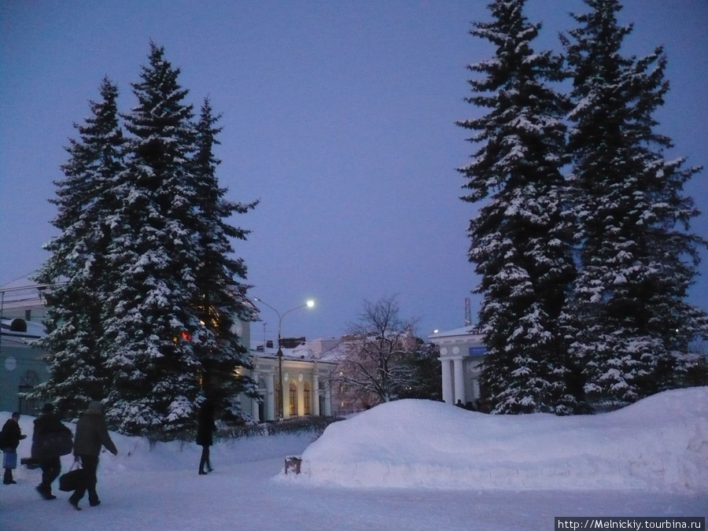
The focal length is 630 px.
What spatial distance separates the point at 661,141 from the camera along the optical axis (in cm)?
2219

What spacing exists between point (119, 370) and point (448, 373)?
90.9 feet

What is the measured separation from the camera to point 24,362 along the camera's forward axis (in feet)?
115

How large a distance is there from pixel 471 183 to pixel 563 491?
1348cm

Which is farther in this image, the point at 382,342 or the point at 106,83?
the point at 382,342

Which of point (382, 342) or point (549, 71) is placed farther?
point (382, 342)

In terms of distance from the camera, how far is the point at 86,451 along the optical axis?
34.0 feet

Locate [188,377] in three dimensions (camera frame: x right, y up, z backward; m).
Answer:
(-6.04, -4.07, -23.00)

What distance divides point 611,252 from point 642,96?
5800 millimetres

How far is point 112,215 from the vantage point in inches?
974

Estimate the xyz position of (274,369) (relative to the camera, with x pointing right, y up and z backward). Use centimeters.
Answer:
(-716, -941, -5716)

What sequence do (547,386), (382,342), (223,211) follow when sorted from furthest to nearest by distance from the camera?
(382,342) > (223,211) > (547,386)

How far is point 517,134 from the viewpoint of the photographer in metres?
21.2

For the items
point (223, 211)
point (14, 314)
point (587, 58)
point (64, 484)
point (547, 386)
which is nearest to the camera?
point (64, 484)

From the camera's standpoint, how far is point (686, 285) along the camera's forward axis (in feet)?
70.2

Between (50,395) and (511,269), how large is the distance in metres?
19.3

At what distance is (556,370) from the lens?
19281mm

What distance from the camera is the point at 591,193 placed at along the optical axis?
21.7 m

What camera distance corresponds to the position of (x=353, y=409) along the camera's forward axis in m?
71.4

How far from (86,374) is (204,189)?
9061 mm

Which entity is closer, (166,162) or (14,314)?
(166,162)

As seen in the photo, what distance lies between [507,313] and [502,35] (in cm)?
995

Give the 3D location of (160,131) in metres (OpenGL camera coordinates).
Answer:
(-7.79, 5.39, -25.44)
